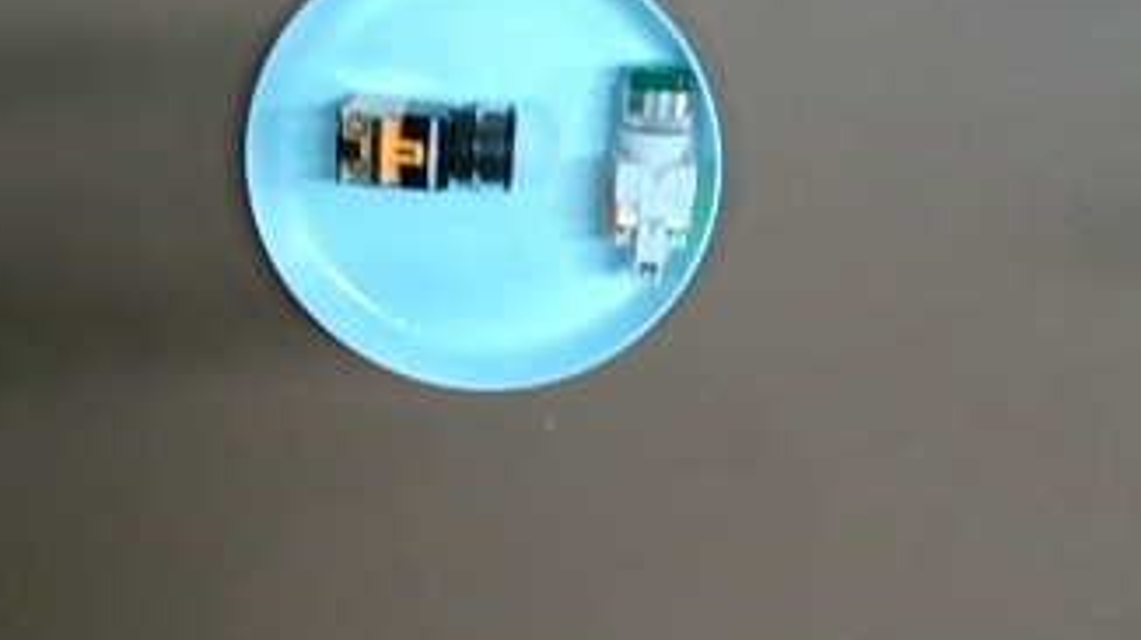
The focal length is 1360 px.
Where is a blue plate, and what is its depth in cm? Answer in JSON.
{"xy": [484, 292], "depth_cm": 56.2}
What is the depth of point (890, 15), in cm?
53.0
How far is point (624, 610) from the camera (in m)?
0.608
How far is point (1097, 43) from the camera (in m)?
0.533
